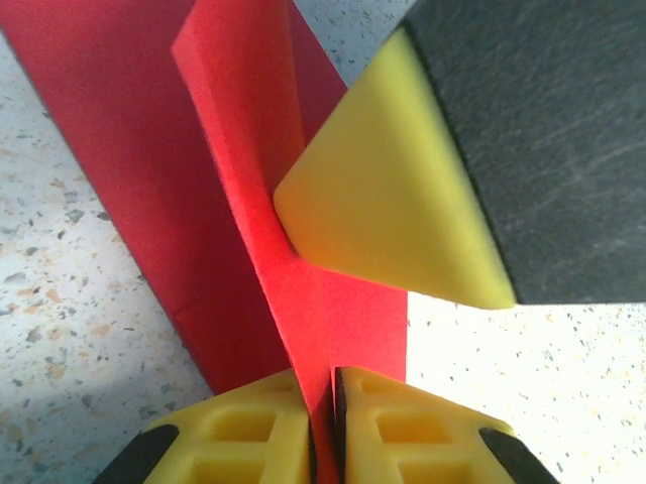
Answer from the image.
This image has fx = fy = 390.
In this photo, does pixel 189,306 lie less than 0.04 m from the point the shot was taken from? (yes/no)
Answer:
No
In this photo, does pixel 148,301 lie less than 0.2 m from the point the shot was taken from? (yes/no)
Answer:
Yes
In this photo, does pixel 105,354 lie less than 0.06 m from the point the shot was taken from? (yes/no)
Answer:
No
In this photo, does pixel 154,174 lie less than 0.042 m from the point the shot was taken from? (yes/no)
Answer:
No
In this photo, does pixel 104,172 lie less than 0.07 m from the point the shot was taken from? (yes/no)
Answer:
No
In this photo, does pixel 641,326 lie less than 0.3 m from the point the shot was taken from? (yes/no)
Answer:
Yes
